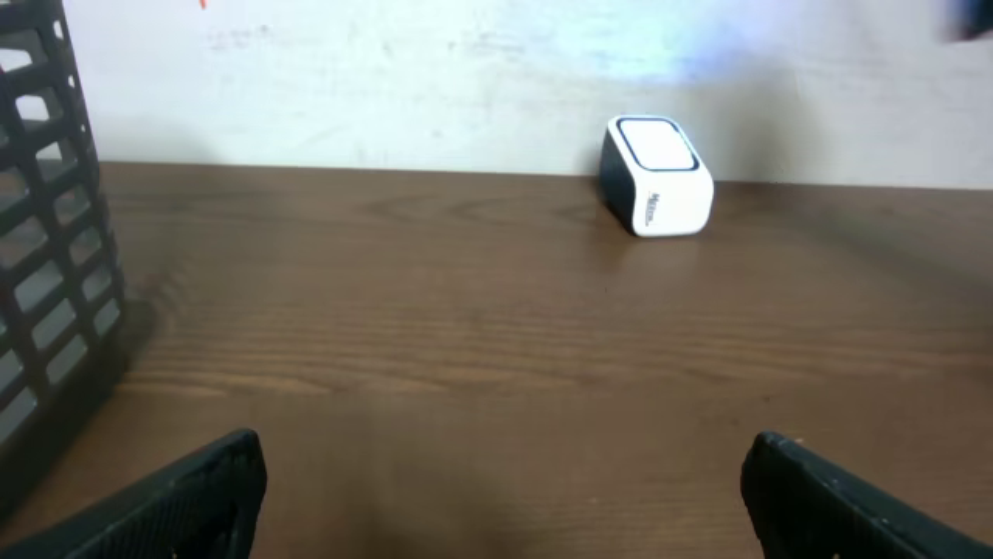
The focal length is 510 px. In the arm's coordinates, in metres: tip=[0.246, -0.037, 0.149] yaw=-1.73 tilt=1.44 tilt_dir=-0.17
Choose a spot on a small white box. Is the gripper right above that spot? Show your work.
Small white box: at (657, 176)
Going straight down, the gripper lands: below the image
Error right in the image ≈ 0.160 m
Error up in the image ≈ 0.402 m
Image right, in the arm's axes = (cos(yaw), sin(yaw)) = (cos(-1.73), sin(-1.73)) = (-0.159, -0.987)
Image up, in the arm's axes = (-sin(yaw), cos(yaw)) = (0.987, -0.159)
Move = error right × image right + error up × image up = 0.160 × (-0.159, -0.987) + 0.402 × (0.987, -0.159) = (0.371, -0.222) m
Target = tip + move = (0.246, -0.037) + (0.371, -0.222) = (0.617, -0.259) m
Length of the move = √(0.371² + (-0.222)²) = 0.432 m
Lined up (within 0.02 m)? 0.432 ≥ 0.02, so no
